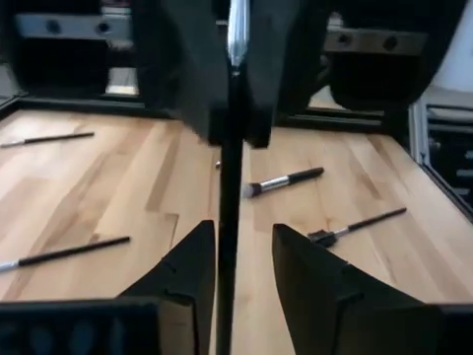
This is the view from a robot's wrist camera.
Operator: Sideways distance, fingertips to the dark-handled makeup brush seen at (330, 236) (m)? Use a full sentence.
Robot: To line the gripper up with the dark-handled makeup brush seen at (330, 236), it needs to move 0.114m to the right.
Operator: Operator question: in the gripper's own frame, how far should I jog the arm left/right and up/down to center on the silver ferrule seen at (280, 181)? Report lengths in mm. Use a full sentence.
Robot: It's 73mm to the right and 95mm down in the gripper's frame.
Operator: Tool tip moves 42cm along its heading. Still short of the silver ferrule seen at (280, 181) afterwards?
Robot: No
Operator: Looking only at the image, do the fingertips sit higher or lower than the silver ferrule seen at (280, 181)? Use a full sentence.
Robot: The fingertips are lower in the image.
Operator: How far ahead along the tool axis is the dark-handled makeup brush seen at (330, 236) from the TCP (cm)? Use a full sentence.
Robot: For the fingertips to be even with the dark-handled makeup brush seen at (330, 236), the arm must advance 21.6cm.
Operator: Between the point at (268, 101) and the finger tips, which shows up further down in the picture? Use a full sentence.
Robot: The finger tips are further down in the picture.
